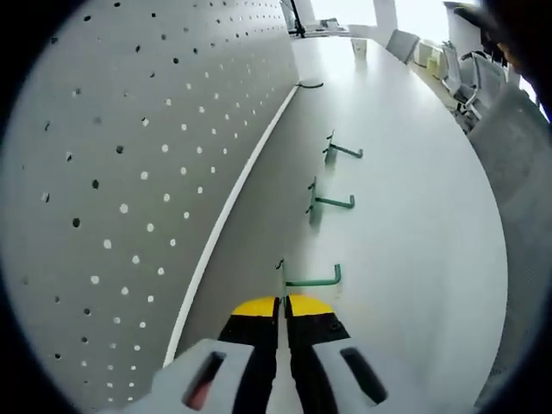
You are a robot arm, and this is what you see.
What's the camera depth reading for point (213, 138)? Answer in cm. Number only.
15.2

Can you tell how far point (124, 221) is from the camera? Answer in cm. Number only.
8.4

How far away from the viewer does point (366, 96) sit? Answer in cm. Number only.
27.0

What is the distance between the camera and point (360, 261)? Answer in cm. Number only.
13.5

Between point (163, 159) and point (360, 261), what's the distance? Answer in cm. Number only.
17.0

What's the depth of point (163, 159) in this frame? Answer in cm. Number only.
10.7

What's the depth of point (260, 139) in this frame? Answer in cm. Number only.
23.6

camera to point (353, 112) distance pls
Answer in cm. Number only.
24.4

